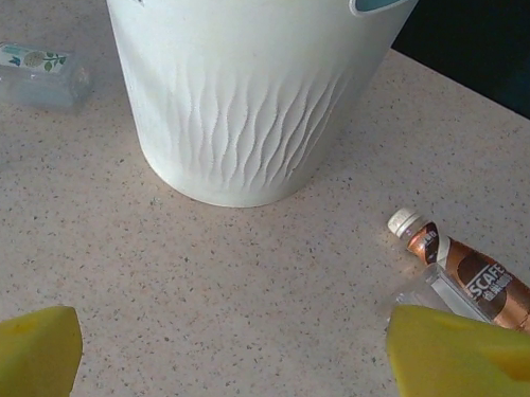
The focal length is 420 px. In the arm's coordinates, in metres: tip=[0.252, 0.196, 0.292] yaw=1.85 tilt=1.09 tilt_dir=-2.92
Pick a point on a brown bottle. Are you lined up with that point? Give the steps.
Brown bottle: pixel (497, 292)
Where the gripper would land if it went straight down: below the picture
Gap right in the picture ≈ 0.249 m
Gap up in the picture ≈ 0.096 m
Picture right, in the arm's axes = (cos(yaw), sin(yaw)) = (cos(1.85), sin(1.85)) = (-0.276, 0.961)
Picture up, in the arm's axes = (-sin(yaw), cos(yaw)) = (-0.961, -0.276)
Move = gap right × picture right + gap up × picture up = 0.249 × (-0.276, 0.961) + 0.096 × (-0.961, -0.276) = (-0.161, 0.213) m
Target = tip + move = (0.252, 0.196) + (-0.161, 0.213) = (0.091, 0.409) m
Distance to move = √((-0.161)² + 0.213²) = 0.267 m
Lined up (within 0.02 m)? 0.267 ≥ 0.02, so no
